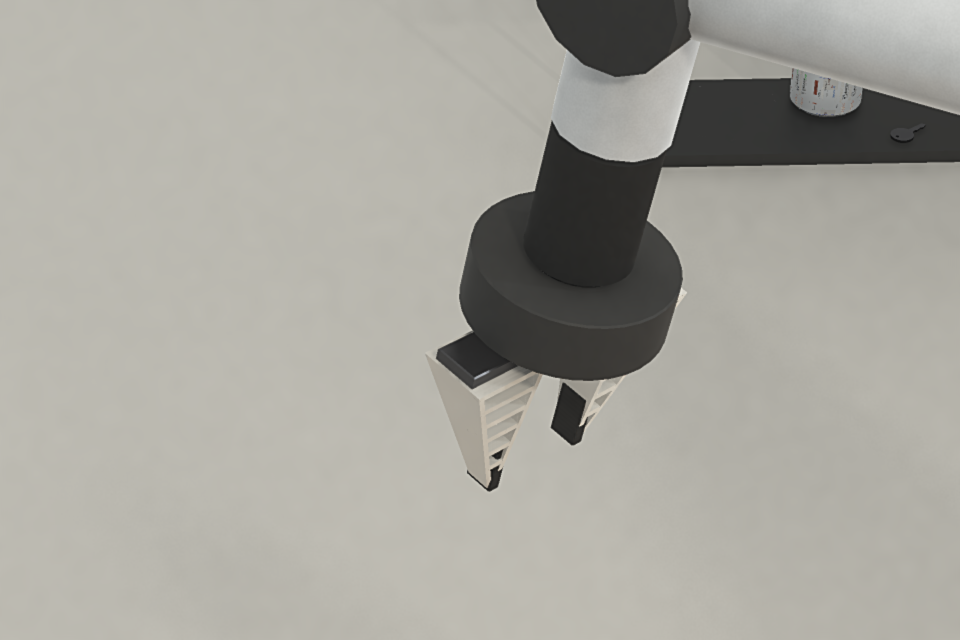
the point at (552,209) vs the point at (337,298) farther: point at (337,298)
the point at (526,184) observed depth (metres): 2.64
closest between the point at (101,617) and the point at (666,36): point at (666,36)
the point at (3,236) camera distance (metres): 2.56
the point at (337,298) / the point at (666,36) distance (metres): 1.73
the point at (72,34) camera distance (metres): 2.92
